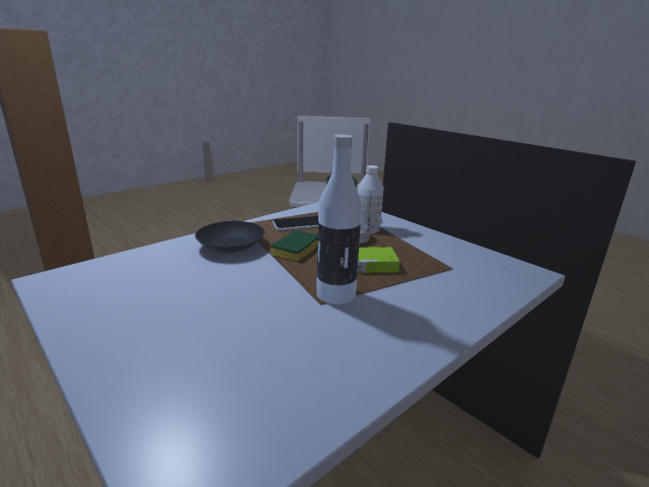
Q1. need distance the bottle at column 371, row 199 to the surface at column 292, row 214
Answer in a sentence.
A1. The distance of the bottle at column 371, row 199 from the surface at column 292, row 214 is about 0.27 metres.

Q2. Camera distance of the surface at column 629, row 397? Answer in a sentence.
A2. In this image, the depth of the surface at column 629, row 397 is roughly 1.63 metres.

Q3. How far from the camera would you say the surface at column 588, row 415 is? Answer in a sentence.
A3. Measured from the camera, the surface at column 588, row 415 is 1.54 metres away.

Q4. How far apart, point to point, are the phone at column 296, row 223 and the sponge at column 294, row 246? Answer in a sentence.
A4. The sponge at column 294, row 246 lies at a distance from the phone at column 296, row 223 of about 0.19 metres.

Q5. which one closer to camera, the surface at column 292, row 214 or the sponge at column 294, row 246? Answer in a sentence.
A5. Looking at the surface at column 292, row 214 and the sponge at column 294, row 246, what sits nearer the lens is the sponge at column 294, row 246.

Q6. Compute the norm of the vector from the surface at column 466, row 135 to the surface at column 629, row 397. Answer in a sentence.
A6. The Euclidean distance from the surface at column 466, row 135 to the surface at column 629, row 397 measures 1.23 metres.

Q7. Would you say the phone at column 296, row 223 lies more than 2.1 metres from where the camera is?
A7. No.

